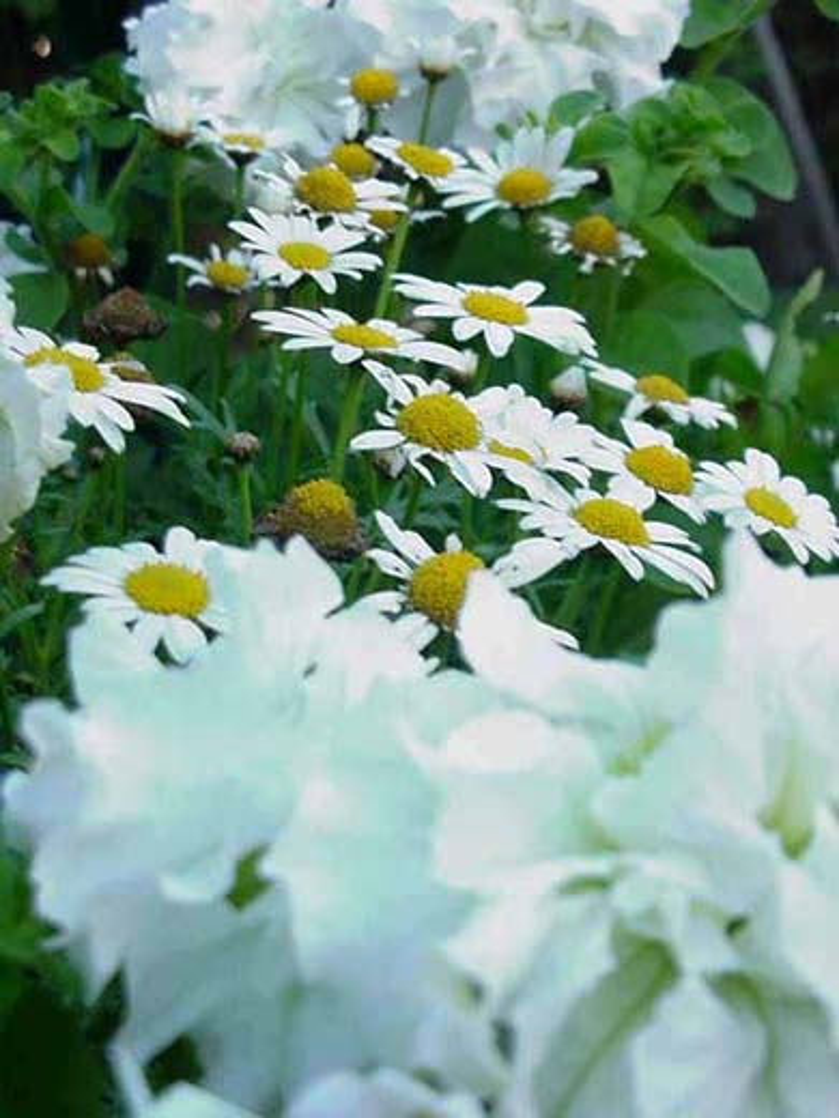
From end to end, how long is the green leaf @ <715, 263>?
[1] 2.7 inches
[2] 1.4 inches
[3] 5.3 inches
Answer: 2
From end to end, how long is the daisy flower @ <605, 534>?
[1] 5.0 inches
[2] 9.2 inches
[3] 1.5 inches
[4] 2.7 inches
Answer: 3
From end to end, how long is the yellow pollen disc @ <168, 590>?
Answer: 0.5 inches.
